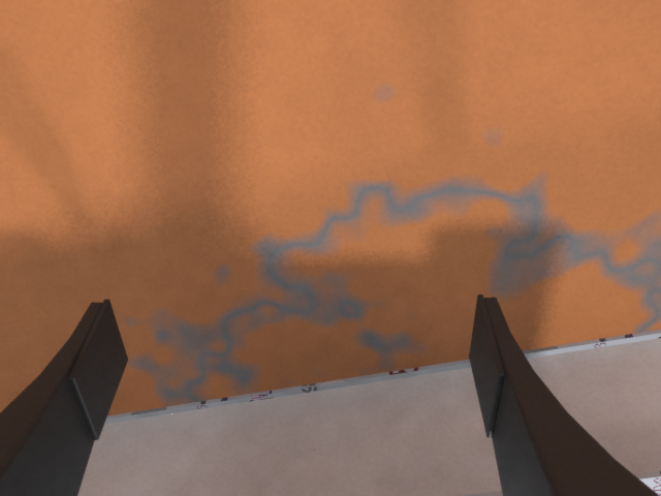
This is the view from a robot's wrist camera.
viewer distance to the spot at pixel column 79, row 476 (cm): 10.0
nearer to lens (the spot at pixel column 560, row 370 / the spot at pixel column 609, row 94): spot at pixel column 609, row 94
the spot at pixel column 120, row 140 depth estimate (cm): 11.0
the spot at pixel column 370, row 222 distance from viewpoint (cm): 11.8
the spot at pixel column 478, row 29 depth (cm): 9.7
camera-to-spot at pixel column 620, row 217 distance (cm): 11.6
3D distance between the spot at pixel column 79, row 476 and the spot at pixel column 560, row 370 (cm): 9.4
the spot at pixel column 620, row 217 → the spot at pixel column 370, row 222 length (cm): 4.6
